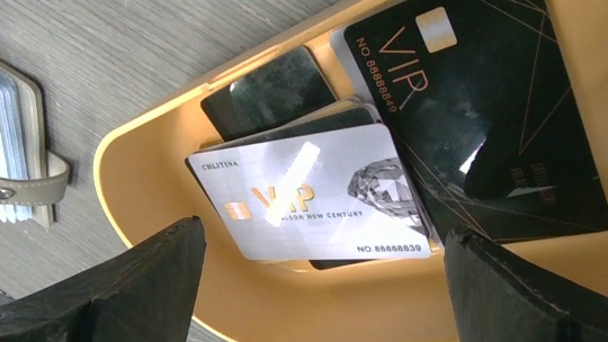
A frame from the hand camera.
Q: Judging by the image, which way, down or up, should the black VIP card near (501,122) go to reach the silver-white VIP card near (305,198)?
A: down
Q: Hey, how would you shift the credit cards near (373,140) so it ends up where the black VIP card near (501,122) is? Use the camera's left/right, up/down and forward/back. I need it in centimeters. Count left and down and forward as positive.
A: (-3.6, -0.4, -1.2)
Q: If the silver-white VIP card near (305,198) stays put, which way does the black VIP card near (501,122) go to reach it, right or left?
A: left
